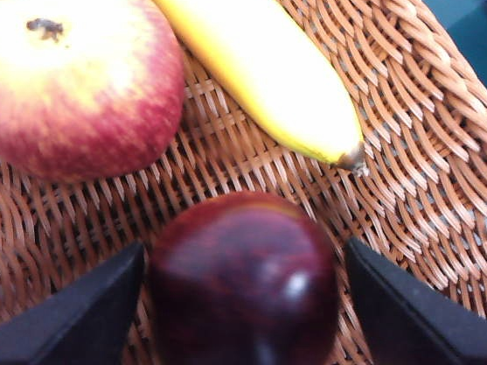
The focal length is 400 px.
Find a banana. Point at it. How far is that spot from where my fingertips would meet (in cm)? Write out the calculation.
Where the fingertips would meet: at (249, 250), depth ≈ 12.3 cm
Banana: at (248, 59), depth ≈ 14.7 cm
Forward = object depth − fingertip depth = 14.7 − 12.3 = 2.4 cm
Right of the fingertips ≈ 0.0 cm
Down from the fingertips ≈ -6.5 cm
Straight-line distance = √(forward² + right² + down²) = √(2.4² + 0.0² + (-6.5)²) = 6.9 cm
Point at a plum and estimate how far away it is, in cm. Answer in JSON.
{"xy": [244, 281], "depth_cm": 10.0}
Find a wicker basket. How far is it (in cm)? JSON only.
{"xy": [432, 156], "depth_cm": 14.1}
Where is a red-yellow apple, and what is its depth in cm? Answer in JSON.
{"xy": [69, 67], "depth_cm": 11.1}
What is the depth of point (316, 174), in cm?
17.3
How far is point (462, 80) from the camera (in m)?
0.130
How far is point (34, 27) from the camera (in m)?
0.111
